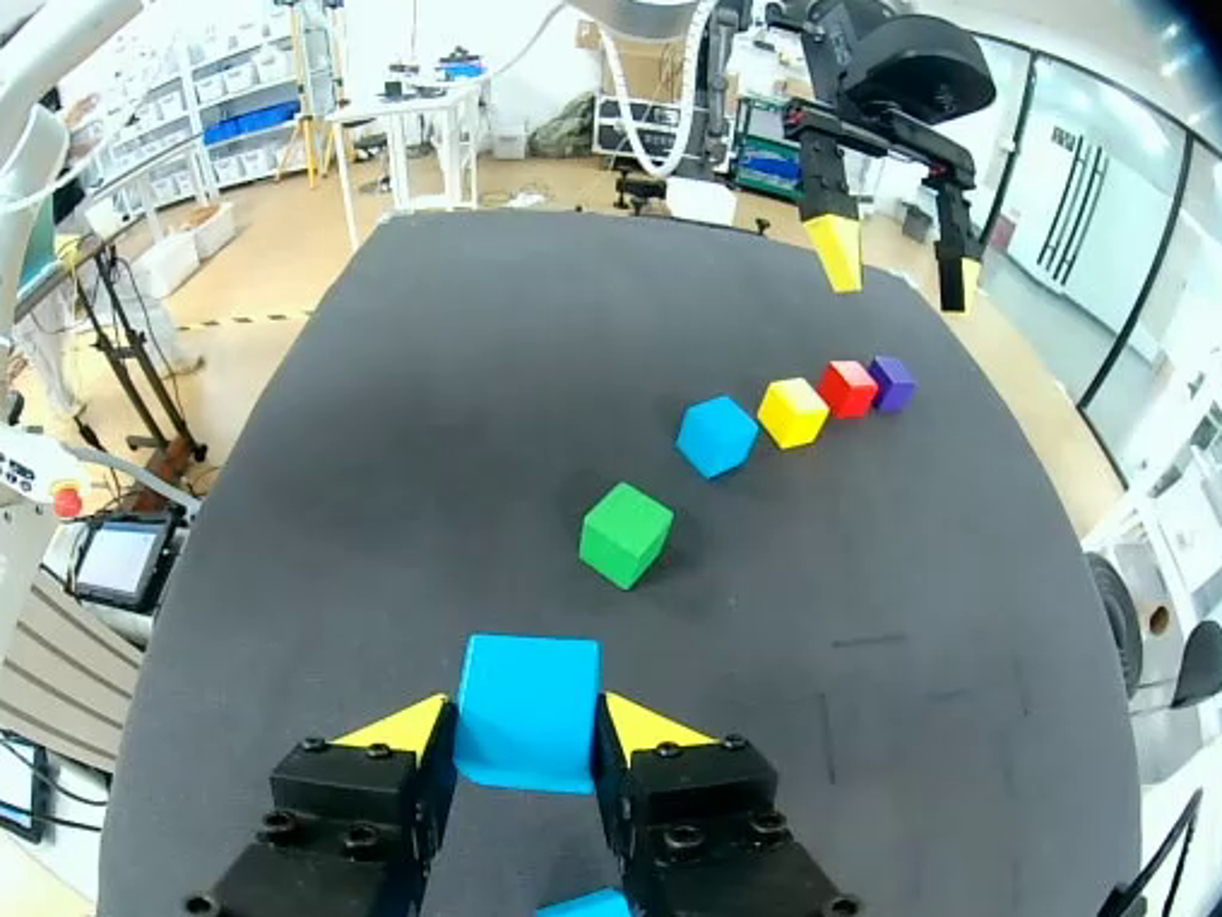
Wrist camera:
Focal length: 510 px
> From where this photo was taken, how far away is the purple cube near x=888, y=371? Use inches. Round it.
approx. 12 inches
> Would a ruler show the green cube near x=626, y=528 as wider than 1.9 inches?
no
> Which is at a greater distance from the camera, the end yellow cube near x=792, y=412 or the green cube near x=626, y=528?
the end yellow cube
